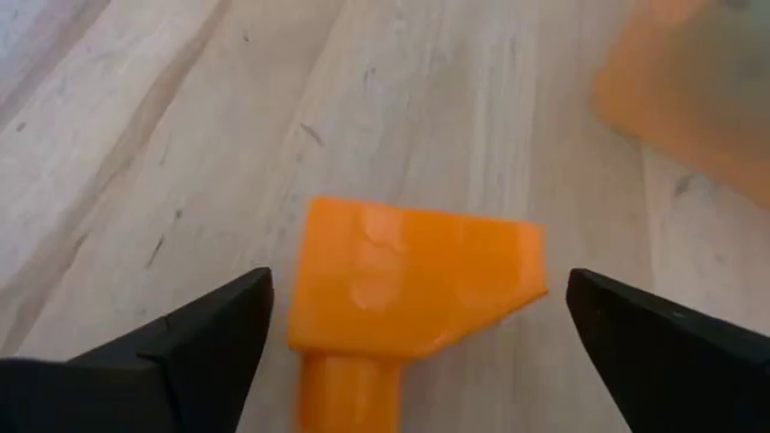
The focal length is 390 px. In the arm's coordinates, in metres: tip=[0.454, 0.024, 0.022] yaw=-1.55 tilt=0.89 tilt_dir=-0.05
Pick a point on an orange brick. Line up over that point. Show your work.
Orange brick: at (409, 289)
Where the gripper would land: (424, 285)
Error right in the image: about -0.007 m
Error up in the image: about -0.008 m
Image right, in the arm's axes = (cos(yaw), sin(yaw)) = (cos(-1.55), sin(-1.55)) = (0.021, -1.000)
Image up, in the arm's axes = (-sin(yaw), cos(yaw)) = (1.000, 0.021)
Move = error right * image right + error up * image up = -0.007 * (0.021, -1.000) + (-0.008) * (1.000, 0.021) = (-0.008, 0.007) m
New position = tip + move = (0.454, 0.024) + (-0.008, 0.007) = (0.446, 0.031) m
Length of the move = sqrt((-0.008)^2 + 0.007^2) = 0.011 m
Lined up before moving (within 0.02 m)? 0.011 < 0.02, so yes
